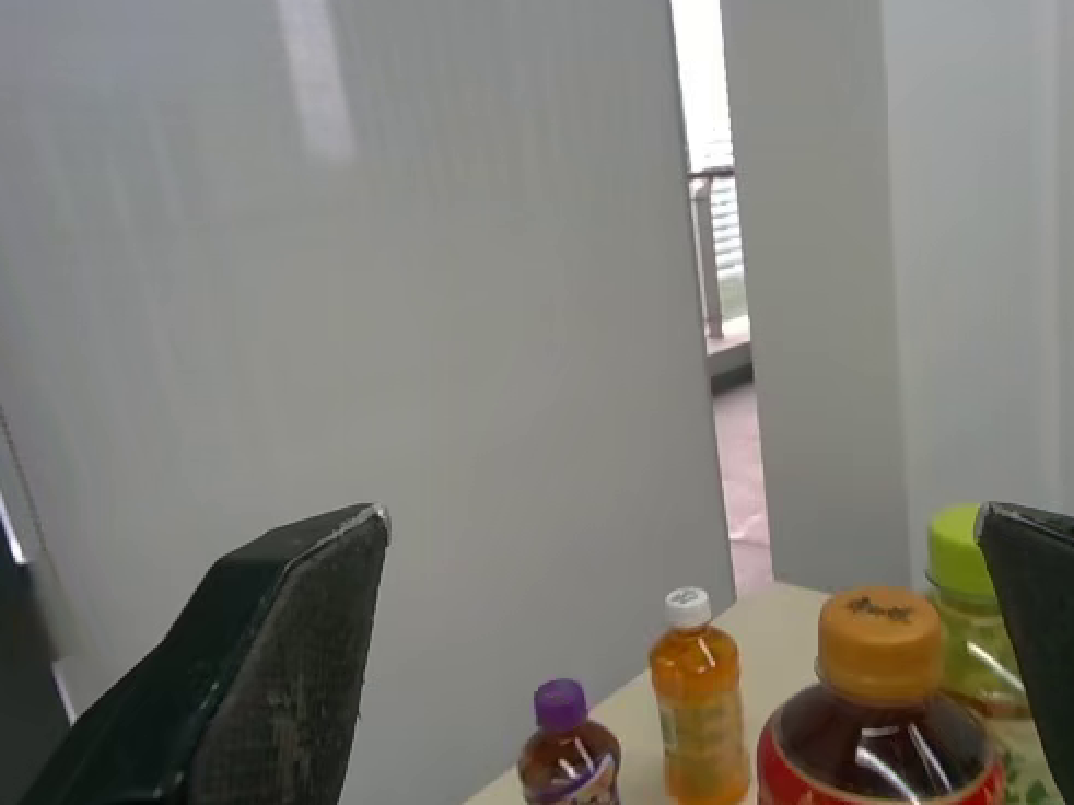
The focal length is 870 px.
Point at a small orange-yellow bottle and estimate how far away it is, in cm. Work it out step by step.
Position in the image: (692, 659)
Endpoints: (659, 704), (739, 696)
Size in pixels = √((739 − 659)² + (704 − 696)²) = 80 px
True size ≈ 5.1 cm
Depth = focal length × true size / size in pixels = 870 × 5.1 / 80 = 55.5 cm
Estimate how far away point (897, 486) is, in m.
0.90
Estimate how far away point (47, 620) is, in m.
0.55
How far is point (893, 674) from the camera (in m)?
0.20
